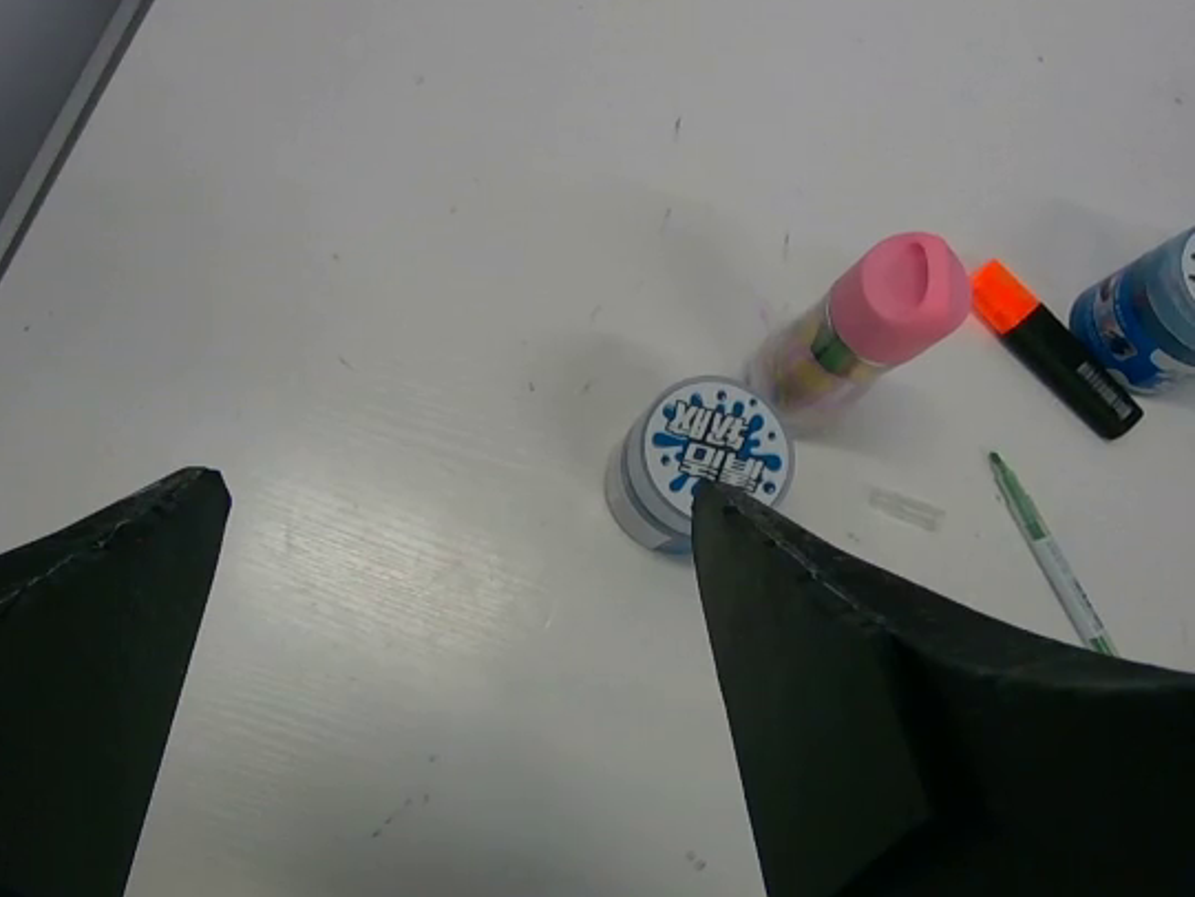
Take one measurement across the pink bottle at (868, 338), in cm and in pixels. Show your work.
Actual size ≈ 3.6 cm
Edges: (829, 293), (893, 367)
Size in pixels = sqrt((893 - 829)^2 + (367 - 293)^2) = 98 px
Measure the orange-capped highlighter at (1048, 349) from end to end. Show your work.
Actual size ≈ 10.4 cm
Edges: (973, 274), (1128, 429)
Size in pixels = sqrt((1128 - 973)^2 + (429 - 274)^2) = 219 px
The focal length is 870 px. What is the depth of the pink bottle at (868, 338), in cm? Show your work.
Depth = focal length * actual size / size in pixels = 870 * 3.6 / 98 = 32.0 cm
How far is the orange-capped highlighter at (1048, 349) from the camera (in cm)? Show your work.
Depth = focal length * actual size / size in pixels = 870 * 10.4 / 219 = 41.3 cm
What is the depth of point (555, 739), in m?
0.372
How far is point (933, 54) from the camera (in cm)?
49.4
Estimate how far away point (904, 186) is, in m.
0.466
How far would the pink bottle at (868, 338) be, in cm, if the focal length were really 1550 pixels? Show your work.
Depth = focal length * actual size / size in pixels = 1550 * 3.6 / 98 = 56.9 cm
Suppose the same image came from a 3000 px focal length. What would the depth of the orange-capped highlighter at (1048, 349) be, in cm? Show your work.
Depth = focal length * actual size / size in pixels = 3000 * 10.4 / 219 = 142.5 cm
